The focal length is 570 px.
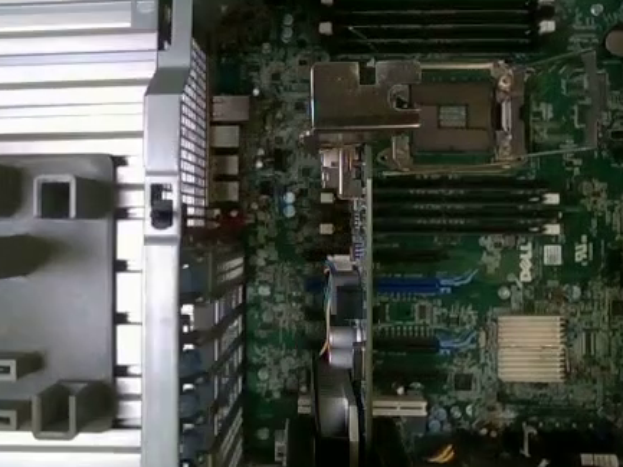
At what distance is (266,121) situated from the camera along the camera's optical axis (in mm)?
392

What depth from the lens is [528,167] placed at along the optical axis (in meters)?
0.39

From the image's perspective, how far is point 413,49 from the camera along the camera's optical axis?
1.272 ft

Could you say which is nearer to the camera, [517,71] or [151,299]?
[151,299]

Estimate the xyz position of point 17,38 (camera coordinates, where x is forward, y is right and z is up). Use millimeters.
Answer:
(414, -221, 147)

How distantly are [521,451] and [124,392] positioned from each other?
28.0 cm

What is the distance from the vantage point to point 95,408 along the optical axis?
0.40m

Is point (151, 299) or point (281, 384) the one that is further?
point (281, 384)

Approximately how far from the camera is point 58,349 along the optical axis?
0.41m

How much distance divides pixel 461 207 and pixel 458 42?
0.11 m

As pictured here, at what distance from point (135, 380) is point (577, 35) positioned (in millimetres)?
395

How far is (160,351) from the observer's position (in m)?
0.25

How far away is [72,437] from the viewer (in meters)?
0.38

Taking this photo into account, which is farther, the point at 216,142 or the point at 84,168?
the point at 84,168

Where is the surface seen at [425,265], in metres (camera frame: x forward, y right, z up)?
(0.391, 0.078, -0.021)

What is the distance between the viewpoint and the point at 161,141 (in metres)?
0.24

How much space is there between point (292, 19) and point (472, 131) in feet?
0.48

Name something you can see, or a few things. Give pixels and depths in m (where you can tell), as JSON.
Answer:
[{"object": "CPU socket", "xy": [464, 111], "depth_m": 0.386}, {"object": "gpu", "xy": [356, 296]}]
